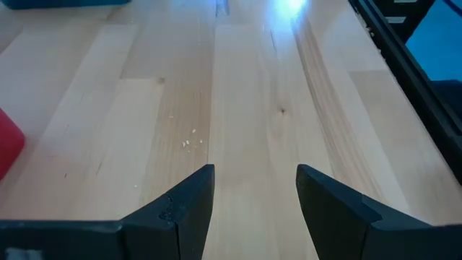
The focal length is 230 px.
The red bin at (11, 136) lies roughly 0.19 m from the fingertips.
